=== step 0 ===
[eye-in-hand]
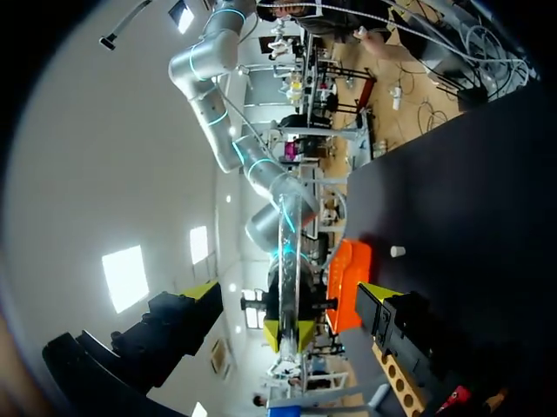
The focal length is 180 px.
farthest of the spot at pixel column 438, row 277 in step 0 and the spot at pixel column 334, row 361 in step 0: spot at pixel column 334, row 361 in step 0
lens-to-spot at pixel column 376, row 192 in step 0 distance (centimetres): 45.6
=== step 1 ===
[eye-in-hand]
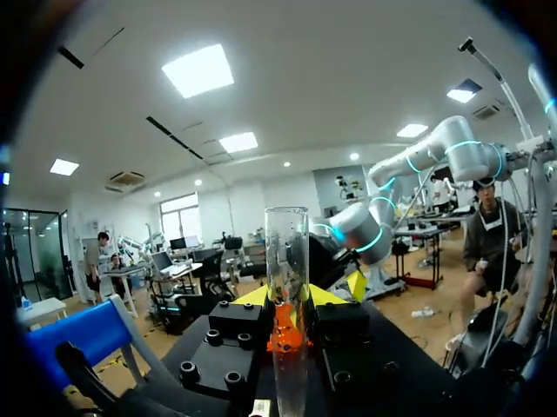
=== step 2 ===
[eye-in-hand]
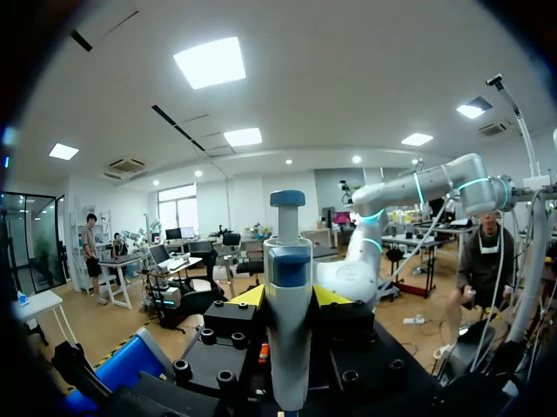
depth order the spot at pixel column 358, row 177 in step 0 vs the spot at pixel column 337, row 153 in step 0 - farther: spot at pixel column 337, row 153 in step 0
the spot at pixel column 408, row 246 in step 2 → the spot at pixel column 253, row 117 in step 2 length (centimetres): 431.7
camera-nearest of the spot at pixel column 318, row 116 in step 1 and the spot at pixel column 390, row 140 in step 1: spot at pixel column 318, row 116 in step 1
